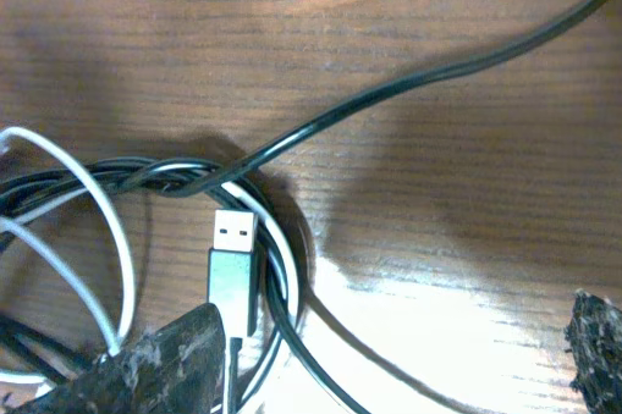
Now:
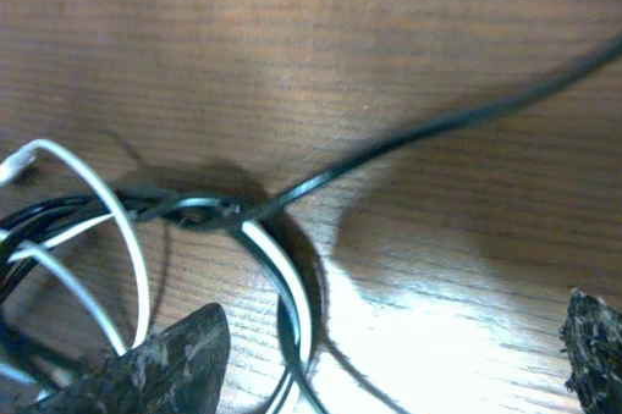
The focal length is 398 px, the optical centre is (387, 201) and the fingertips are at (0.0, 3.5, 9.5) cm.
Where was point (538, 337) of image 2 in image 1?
[517, 314]
